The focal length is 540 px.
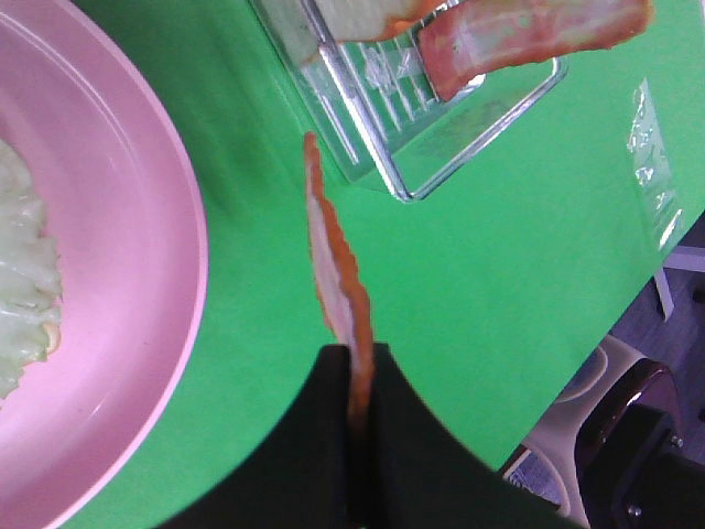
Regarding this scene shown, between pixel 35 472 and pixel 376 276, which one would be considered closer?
pixel 35 472

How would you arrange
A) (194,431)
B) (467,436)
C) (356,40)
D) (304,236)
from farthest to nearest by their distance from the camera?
(467,436) → (304,236) → (194,431) → (356,40)

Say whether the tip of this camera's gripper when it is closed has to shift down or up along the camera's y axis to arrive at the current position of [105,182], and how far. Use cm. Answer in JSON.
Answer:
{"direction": "up", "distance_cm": 5.4}

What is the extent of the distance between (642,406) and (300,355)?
84.1cm

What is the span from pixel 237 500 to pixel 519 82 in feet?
0.950

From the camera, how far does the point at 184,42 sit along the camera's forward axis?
0.755ft

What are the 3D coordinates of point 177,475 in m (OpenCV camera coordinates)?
(-0.077, 0.105, 0.245)

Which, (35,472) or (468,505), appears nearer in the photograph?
(468,505)

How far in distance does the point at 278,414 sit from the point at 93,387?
93 mm

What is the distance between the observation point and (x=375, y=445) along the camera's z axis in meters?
0.082

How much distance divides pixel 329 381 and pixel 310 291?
7.00 inches

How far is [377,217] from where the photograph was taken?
0.295m

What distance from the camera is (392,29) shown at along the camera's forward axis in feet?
0.565

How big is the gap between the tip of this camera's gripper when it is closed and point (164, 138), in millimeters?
125

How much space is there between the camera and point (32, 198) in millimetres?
180

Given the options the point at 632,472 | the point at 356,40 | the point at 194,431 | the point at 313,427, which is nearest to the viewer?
the point at 313,427

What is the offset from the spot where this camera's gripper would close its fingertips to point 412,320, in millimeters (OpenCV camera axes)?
(36, 15, 196)

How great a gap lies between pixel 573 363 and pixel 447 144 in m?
0.228

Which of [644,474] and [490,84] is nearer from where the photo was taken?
[490,84]

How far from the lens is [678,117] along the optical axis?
467 mm

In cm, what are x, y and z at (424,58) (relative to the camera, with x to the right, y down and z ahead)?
(4.1, -9.9, 29.8)

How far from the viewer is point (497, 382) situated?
36.4cm

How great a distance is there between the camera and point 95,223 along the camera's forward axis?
20.9cm

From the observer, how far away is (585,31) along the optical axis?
0.272 m

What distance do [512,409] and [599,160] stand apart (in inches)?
7.60

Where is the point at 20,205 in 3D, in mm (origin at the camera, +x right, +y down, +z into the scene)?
(-107, -11, 178)

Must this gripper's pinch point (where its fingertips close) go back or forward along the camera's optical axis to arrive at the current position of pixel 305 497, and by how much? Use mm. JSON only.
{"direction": "back", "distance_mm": 56}
